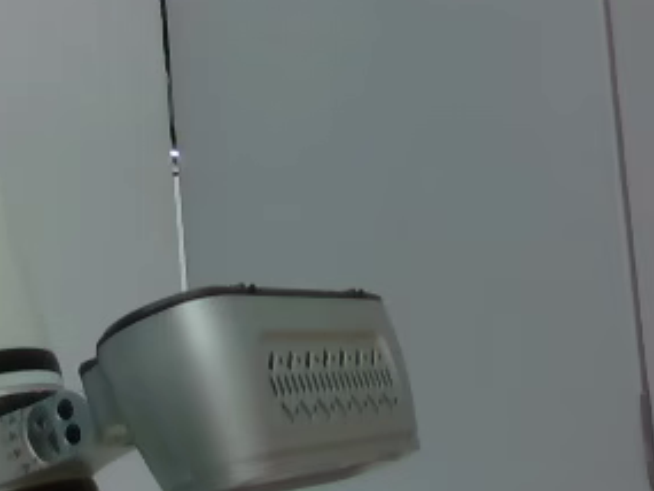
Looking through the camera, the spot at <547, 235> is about 75 centimetres away.
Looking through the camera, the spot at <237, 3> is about 98 centimetres away.
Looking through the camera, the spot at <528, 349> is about 76 centimetres away.
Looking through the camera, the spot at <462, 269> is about 80 centimetres away.
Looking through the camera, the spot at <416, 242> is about 83 centimetres away.
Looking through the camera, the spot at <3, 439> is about 35 centimetres away.
